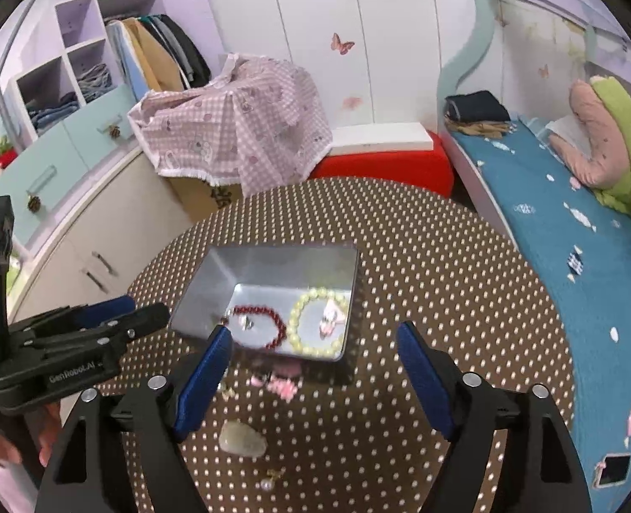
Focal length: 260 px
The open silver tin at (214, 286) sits 24.9 cm from the camera.
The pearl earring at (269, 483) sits 14.2 cm from the camera.
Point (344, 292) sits 25.3 cm from the camera.
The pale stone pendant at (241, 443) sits 16.4 cm from the camera.
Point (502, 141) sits 95.7 cm from the camera.
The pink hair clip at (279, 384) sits 20.2 cm from the camera.
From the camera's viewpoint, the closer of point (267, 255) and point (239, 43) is point (267, 255).
